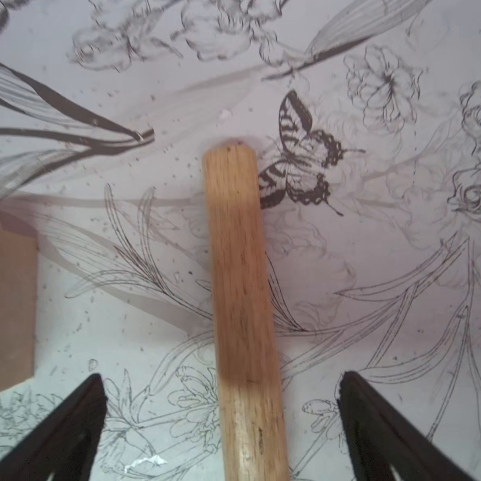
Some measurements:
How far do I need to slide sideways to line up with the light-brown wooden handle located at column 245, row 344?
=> Roughly 12 millimeters to the right for the light-brown wooden handle located at column 245, row 344.
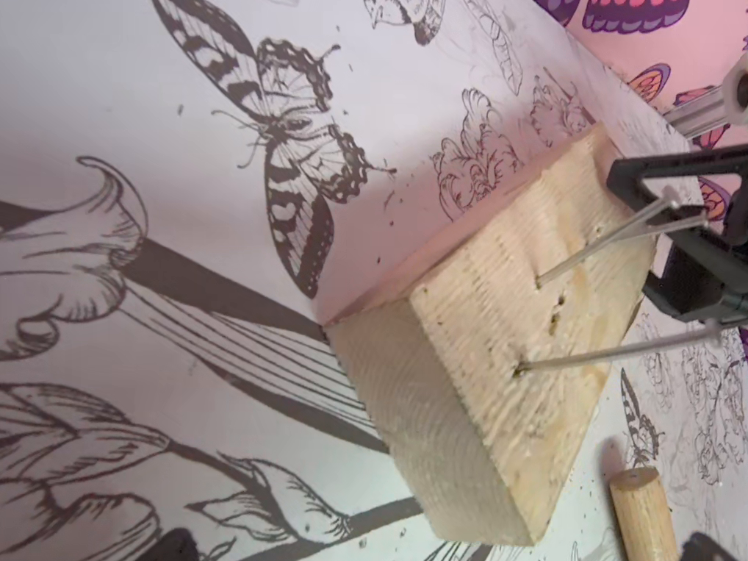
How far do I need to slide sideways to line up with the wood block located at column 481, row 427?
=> Roughly 11 millimeters to the right for the wood block located at column 481, row 427.
